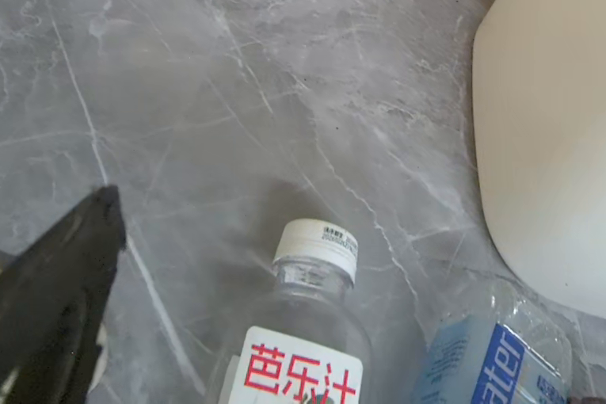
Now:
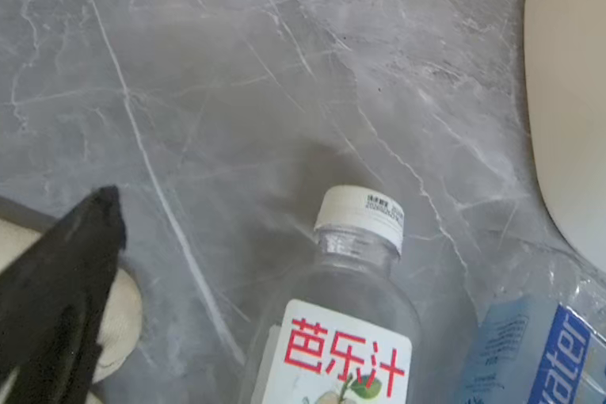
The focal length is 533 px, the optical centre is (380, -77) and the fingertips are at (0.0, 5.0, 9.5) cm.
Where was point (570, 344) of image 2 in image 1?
[506, 359]
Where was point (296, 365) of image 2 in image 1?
[254, 387]
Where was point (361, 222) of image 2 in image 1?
[318, 252]
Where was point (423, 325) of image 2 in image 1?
[374, 349]
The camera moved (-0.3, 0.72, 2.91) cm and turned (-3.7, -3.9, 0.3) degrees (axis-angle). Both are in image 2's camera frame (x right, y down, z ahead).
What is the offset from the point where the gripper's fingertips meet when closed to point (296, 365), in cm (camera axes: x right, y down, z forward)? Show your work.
Same point in image 1: (254, 387)
Lens distortion: small
Without the rotation = (254, 387) rotated by (3.7, 3.9, -0.3) degrees = (299, 325)
Shift in y = 325 − 365 = -40 px
Pixels from centre = 325 − (-77) = 402 px
Depth = (focal length × move down − pixels from centre × move ahead) ÷ shift = (533 × 0.72 − 402 × 2.91) ÷ (-40) = (383.76 − 1169.82) ÷ (-40) = -786.06 ÷ (-40) = 19.7 cm
Right of the camera ≈ -3.1 cm
Down from the camera ≈ 15.4 cm
Offset = (right, down, depth) − fingertips = (-3.1, 15.4, 19.7) − (0.0, 5.0, 9.5) = (-3.1, 10.4, 10.2) cm
Is that point where the fingertips would close? no
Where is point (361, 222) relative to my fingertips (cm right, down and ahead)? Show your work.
Same point in image 1: (318, 252)
Lens distortion: small, but non-square pixels can throw off triangulation
Estimated depth ≈ 23.2 cm
Right of the camera ≈ -0.8 cm
Down from the camera ≈ 12.2 cm
Offset = (right, down, depth) − fingertips = (-0.8, 12.2, 23.2) − (0.0, 5.0, 9.5) = (-0.8, 7.2, 13.7) cm
Is that point where the fingertips would close? no
